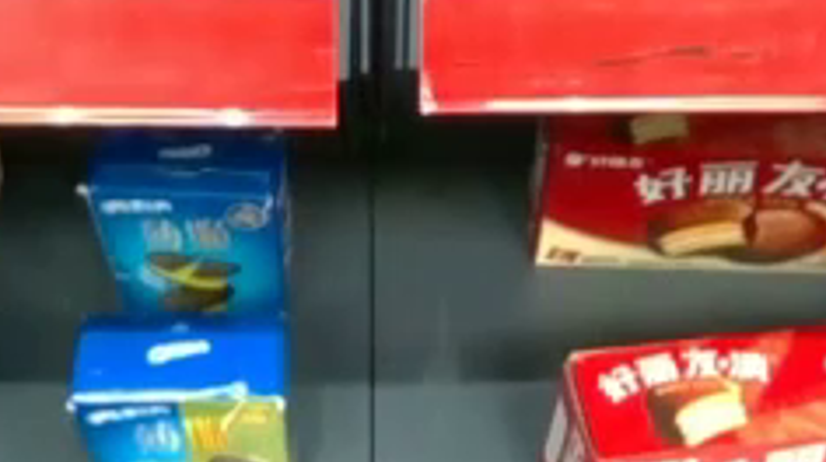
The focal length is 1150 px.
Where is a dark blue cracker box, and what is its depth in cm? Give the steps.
Pixel: (183, 190)
Opposite edges: (96, 224), (285, 224)
Size in pixels = 285 − 96 = 189 px
True size ≈ 9.9 cm
Distance = focal length × true size ÷ size in pixels = 1150 × 9.9 ÷ 189 = 60.2 cm
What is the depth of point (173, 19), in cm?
27.8
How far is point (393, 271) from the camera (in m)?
0.711
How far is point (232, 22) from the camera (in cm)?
27.9
